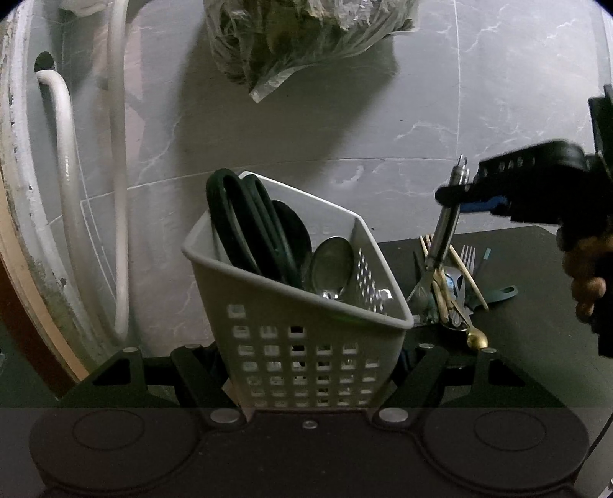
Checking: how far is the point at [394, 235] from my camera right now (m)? About 0.470 metres.
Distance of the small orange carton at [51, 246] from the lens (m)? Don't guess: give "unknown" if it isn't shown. unknown
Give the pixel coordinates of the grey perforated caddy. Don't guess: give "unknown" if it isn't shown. [307, 345]
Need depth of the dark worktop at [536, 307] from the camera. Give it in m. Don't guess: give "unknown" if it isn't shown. About 0.297 metres.
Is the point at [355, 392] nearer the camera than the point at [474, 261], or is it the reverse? The point at [355, 392].
